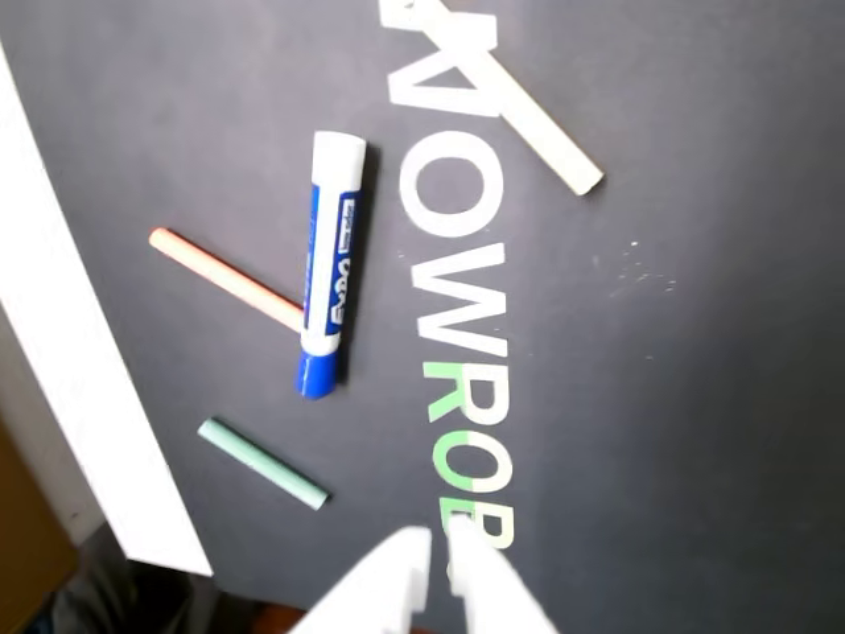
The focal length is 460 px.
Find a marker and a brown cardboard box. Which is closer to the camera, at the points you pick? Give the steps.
Marker: pixel (338, 152), depth ≈ 16.1 cm
Brown cardboard box: pixel (36, 551), depth ≈ 37.9 cm
Compare the depths: 16.1 < 37.9
Closer: marker
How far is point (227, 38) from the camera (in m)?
0.171
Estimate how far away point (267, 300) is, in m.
0.209
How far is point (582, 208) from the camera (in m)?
0.164
